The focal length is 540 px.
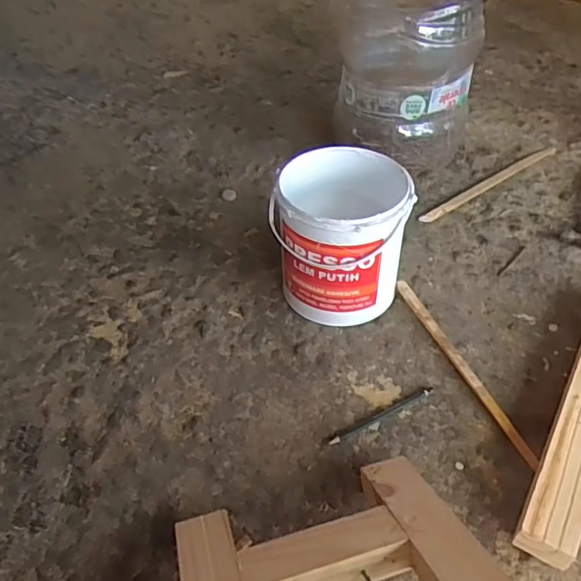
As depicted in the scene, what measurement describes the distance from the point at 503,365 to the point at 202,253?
50.6 cm

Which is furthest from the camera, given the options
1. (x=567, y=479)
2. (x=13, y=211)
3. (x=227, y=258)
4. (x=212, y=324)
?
(x=13, y=211)

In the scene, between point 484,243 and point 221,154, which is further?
point 221,154

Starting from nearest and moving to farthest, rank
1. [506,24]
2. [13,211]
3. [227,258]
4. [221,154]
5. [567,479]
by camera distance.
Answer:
[567,479] < [227,258] < [13,211] < [221,154] < [506,24]

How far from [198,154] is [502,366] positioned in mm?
749

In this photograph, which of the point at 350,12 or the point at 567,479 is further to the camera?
the point at 350,12

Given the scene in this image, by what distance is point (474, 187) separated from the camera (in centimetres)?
104.7

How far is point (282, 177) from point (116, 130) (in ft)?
2.229

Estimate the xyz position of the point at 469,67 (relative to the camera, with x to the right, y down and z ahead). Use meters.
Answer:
(0.315, -0.393, 0.957)

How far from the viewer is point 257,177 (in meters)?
1.095

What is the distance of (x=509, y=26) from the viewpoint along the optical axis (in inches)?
65.87

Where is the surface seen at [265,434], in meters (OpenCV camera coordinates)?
(-0.031, 0.178, 0.675)

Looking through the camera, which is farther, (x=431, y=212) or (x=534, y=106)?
(x=534, y=106)

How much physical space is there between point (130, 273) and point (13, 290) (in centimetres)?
18.2

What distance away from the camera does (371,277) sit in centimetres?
73.8

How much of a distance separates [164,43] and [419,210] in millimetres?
1070

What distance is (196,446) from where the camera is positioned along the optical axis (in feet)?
2.166

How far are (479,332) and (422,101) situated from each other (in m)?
0.408

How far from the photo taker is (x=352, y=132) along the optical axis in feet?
3.350

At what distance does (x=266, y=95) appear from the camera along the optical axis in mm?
1360

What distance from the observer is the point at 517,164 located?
1.097m

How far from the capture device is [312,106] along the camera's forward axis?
4.262 ft

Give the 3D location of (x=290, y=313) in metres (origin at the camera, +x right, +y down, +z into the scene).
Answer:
(-0.001, 0.035, 0.823)
